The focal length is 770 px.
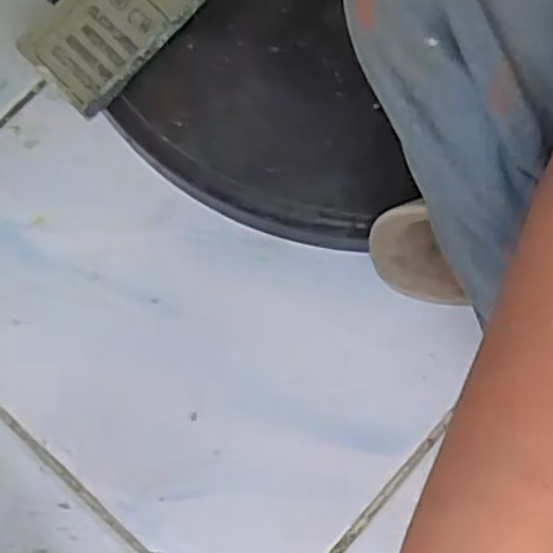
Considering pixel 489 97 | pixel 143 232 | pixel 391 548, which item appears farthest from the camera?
pixel 143 232

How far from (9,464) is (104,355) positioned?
0.075 metres

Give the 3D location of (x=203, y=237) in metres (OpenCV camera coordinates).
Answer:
(-0.041, -0.022, 0.440)

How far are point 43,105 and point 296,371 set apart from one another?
0.708 ft

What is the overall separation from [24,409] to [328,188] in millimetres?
203

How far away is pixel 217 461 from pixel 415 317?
0.132m

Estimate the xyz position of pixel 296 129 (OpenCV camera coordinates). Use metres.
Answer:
(0.011, -0.077, 0.406)

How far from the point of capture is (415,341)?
1.380 ft

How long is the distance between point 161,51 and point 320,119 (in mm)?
93

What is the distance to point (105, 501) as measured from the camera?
0.413 meters

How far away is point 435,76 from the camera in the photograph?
261 millimetres

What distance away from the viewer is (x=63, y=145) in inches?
18.09

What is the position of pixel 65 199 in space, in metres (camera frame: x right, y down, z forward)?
(-0.120, -0.044, 0.449)

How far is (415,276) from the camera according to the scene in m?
0.400

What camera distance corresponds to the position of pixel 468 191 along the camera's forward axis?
0.909ft

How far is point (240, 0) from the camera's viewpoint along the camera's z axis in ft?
1.341

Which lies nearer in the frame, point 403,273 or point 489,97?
point 489,97

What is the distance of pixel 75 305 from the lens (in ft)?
1.421

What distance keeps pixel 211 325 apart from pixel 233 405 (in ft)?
0.149

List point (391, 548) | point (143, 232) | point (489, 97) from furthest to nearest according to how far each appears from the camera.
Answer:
point (143, 232)
point (391, 548)
point (489, 97)

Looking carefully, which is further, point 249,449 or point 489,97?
point 249,449

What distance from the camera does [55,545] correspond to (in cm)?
41.0
